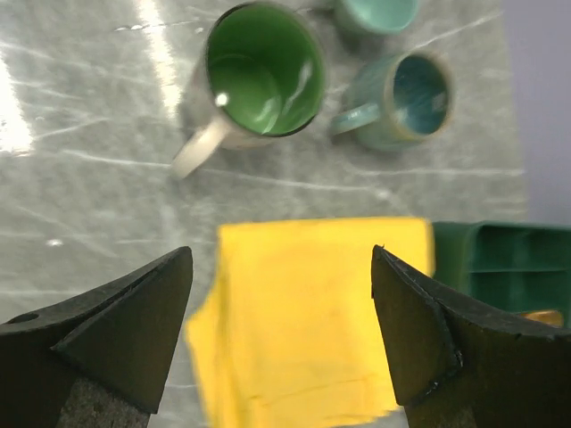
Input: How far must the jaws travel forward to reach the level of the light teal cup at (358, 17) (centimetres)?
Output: 29.4 centimetres
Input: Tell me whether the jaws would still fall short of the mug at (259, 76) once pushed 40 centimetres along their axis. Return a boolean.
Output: false
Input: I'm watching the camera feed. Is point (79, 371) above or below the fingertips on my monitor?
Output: below
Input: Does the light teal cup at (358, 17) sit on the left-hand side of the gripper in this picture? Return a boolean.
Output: false
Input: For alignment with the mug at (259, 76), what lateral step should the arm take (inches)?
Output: left by 1.2 inches
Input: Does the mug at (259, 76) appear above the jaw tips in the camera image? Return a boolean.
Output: true
